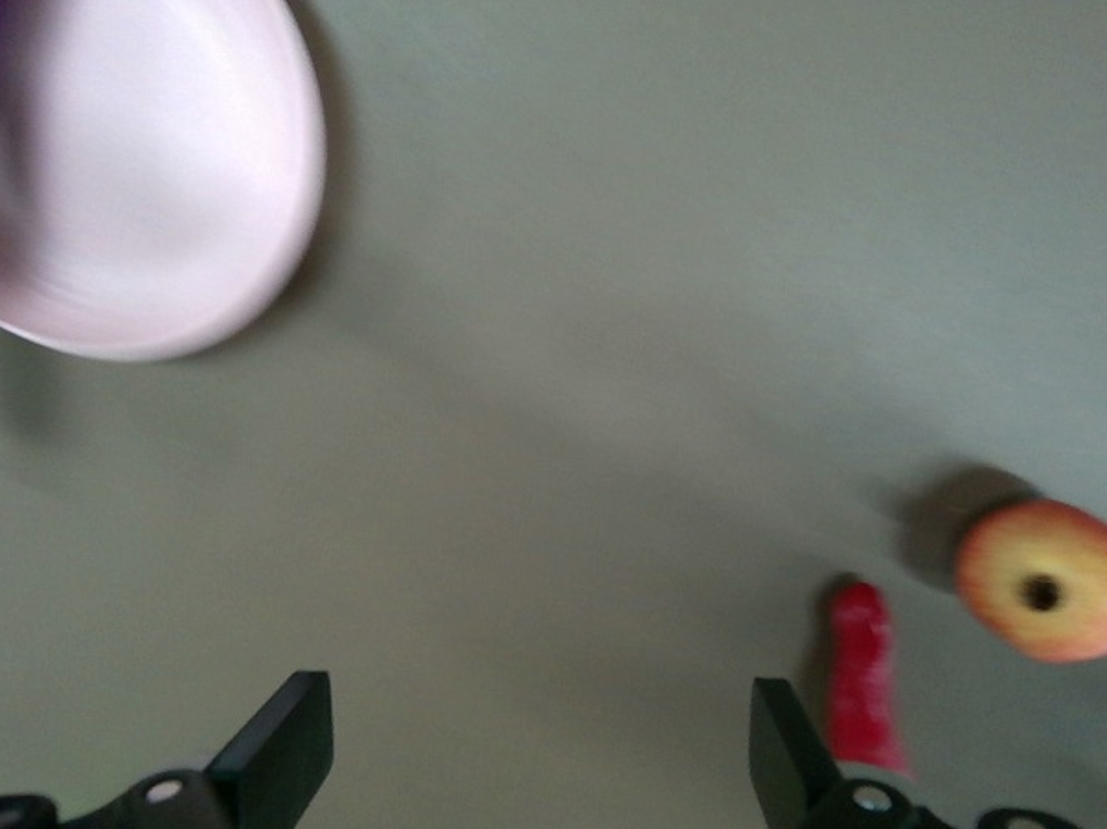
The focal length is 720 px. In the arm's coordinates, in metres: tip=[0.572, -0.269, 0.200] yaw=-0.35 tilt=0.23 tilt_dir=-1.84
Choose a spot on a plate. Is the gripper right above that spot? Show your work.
Plate: at (159, 124)
Where the gripper would land: (557, 445)
Gap right in the picture ~ -0.164 m
Gap up in the picture ~ 0.151 m
Picture right, in the arm's axes = (cos(yaw), sin(yaw)) = (cos(-0.35), sin(-0.35)) = (0.939, -0.343)
Picture up, in the arm's axes = (-sin(yaw), cos(yaw)) = (0.343, 0.939)
Move = gap right * picture right + gap up * picture up = -0.164 * (0.939, -0.343) + 0.151 * (0.343, 0.939) = (-0.102, 0.198) m
Goal = tip + move = (0.572, -0.269) + (-0.102, 0.198) = (0.470, -0.071) m
Length of the move = sqrt((-0.102)**2 + 0.198**2) = 0.223 m
Lined up (within 0.02 m)? 0.223 >= 0.02, so no
